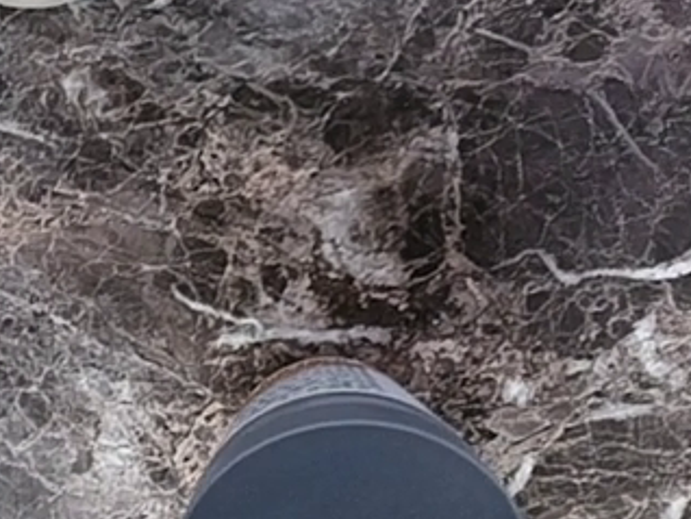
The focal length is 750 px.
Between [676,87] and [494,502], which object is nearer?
[494,502]

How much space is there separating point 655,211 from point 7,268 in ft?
0.628

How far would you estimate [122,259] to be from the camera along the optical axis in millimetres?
201

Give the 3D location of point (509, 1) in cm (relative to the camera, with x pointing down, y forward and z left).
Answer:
(-7.8, 21.3, -5.0)

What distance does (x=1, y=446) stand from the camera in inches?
7.71

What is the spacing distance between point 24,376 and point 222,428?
5.9cm

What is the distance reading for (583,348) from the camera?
0.682ft

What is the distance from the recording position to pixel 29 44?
0.666 feet

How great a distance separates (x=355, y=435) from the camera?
96mm

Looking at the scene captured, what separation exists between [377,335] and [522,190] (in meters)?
0.059

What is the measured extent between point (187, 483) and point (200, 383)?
2.9 cm

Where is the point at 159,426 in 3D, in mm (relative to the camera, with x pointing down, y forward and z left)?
(47, 199, 51)

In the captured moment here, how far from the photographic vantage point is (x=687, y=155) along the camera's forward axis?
21.4 cm

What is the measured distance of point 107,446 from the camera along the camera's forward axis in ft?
0.650

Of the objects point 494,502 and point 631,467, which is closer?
point 494,502

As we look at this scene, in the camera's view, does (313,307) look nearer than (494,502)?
No

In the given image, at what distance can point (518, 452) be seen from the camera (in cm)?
20.5

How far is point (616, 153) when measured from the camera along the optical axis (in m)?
0.212

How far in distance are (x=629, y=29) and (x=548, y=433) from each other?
0.126 metres

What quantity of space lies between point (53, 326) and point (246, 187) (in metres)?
0.068

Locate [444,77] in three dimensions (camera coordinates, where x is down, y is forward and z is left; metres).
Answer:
(-0.053, 0.210, -0.029)
